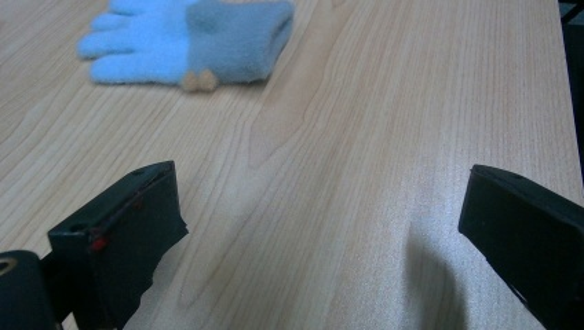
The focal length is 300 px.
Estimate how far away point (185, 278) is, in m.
0.107
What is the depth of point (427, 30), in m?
0.173
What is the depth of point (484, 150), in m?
0.128
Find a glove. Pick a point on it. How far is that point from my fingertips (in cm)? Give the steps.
Where the fingertips would meet: at (317, 185), depth: about 11.4 cm
Glove: at (186, 41), depth: about 16.4 cm
Ahead = object depth - fingertip depth = 16.4 - 11.4 = 5.0 cm
Right of the fingertips: about -6.8 cm
Down from the fingertips: about -7.5 cm
Straight-line distance = sqrt(ahead^2 + right^2 + down^2) = sqrt(5.0^2 + (-6.8)^2 + (-7.5)^2) = 11.3 cm
